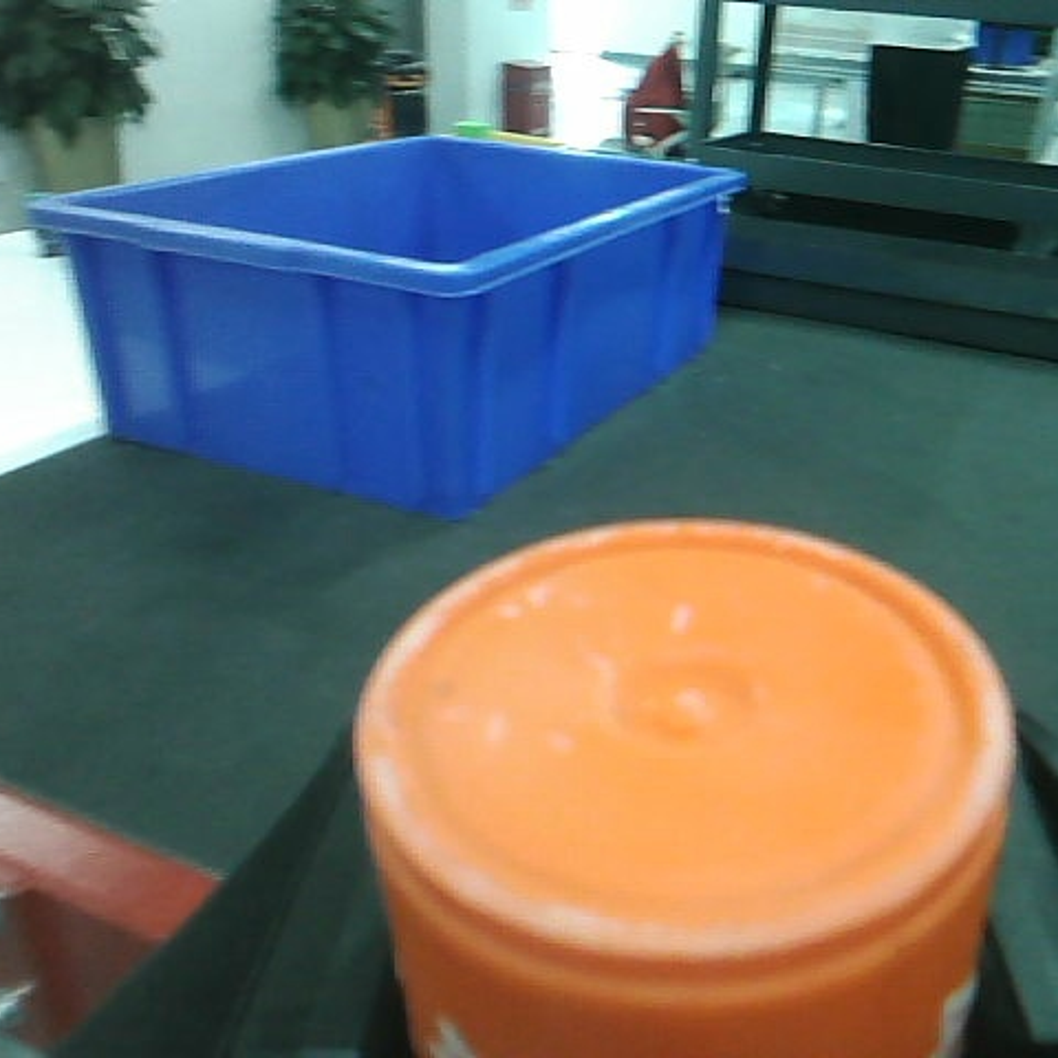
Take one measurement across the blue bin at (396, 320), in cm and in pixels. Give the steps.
True span ≈ 52.7 cm
Opposite edges: (78, 284), (694, 354)
Span in the image = √((694 − 78)² + (354 − 284)²) = 620 px
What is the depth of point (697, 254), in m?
1.020
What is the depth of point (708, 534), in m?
0.099
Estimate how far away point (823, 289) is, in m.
1.167
